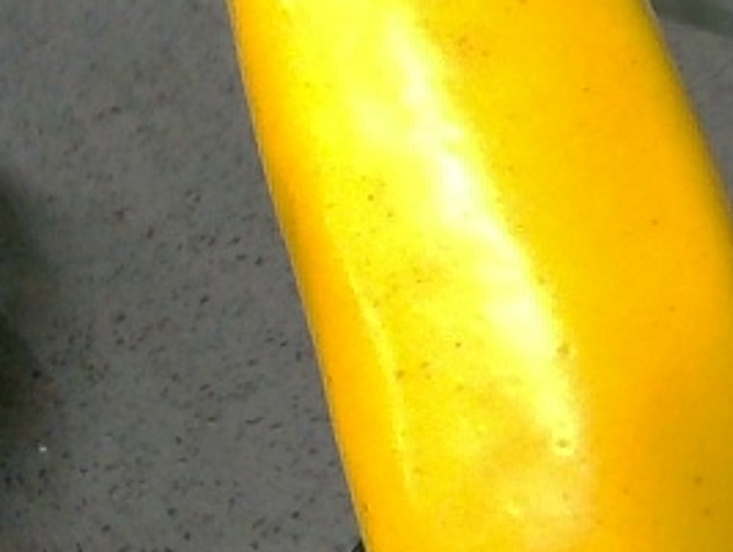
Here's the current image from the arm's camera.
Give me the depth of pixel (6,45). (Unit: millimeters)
414 millimeters.

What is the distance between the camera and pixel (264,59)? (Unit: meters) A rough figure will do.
0.09 meters.

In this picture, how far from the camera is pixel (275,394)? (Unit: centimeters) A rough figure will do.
30 centimeters.

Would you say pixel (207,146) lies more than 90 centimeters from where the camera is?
No.

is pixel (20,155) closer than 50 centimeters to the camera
Yes.

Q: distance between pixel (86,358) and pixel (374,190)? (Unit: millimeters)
251 millimeters.

